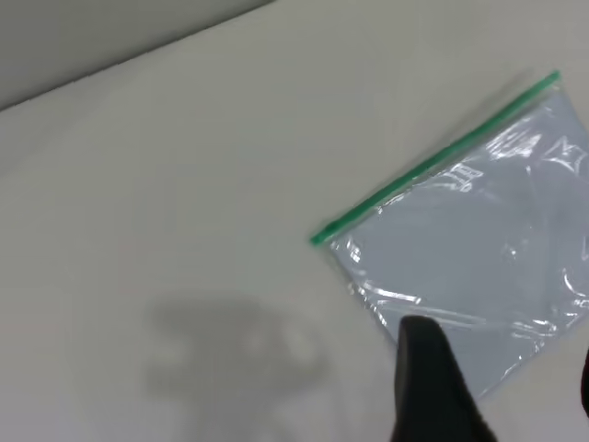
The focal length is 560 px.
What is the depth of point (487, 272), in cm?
60.5
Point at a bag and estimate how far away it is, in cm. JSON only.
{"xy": [479, 266], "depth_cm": 60.5}
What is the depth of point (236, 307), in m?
0.58
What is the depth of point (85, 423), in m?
0.55
